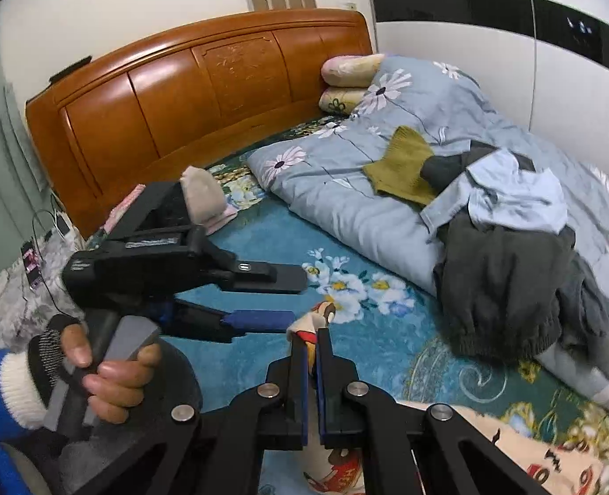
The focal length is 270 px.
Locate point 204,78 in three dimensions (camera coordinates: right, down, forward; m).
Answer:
(-0.391, -0.671, 0.875)

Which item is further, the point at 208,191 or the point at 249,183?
the point at 249,183

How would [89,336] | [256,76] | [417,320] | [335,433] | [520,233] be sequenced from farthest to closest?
[256,76], [417,320], [520,233], [89,336], [335,433]

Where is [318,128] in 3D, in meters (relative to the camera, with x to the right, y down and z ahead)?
(0.063, -0.534, 1.145)

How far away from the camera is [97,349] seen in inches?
5.10

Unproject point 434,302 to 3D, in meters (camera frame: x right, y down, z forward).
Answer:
(0.217, 0.089, 0.412)

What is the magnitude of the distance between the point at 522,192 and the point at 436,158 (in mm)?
217

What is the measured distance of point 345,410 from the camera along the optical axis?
7.0cm

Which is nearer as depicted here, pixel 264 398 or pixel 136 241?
pixel 264 398

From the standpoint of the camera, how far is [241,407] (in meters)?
0.07

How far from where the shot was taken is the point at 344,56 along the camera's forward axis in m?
1.10

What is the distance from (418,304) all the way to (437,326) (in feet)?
0.17

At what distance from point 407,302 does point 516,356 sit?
0.20 m

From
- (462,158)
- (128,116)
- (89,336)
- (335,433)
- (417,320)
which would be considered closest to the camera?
(335,433)

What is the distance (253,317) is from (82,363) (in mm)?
141

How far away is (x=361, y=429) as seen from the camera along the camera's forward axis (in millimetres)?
63

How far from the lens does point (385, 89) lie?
0.85 m

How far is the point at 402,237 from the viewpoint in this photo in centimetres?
48.0

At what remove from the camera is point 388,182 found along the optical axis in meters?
0.61

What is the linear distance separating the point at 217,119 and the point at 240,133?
0.13 m

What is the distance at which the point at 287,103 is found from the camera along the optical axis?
1.16 metres

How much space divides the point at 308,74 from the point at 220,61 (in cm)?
44.6

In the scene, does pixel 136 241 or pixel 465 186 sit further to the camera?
pixel 465 186
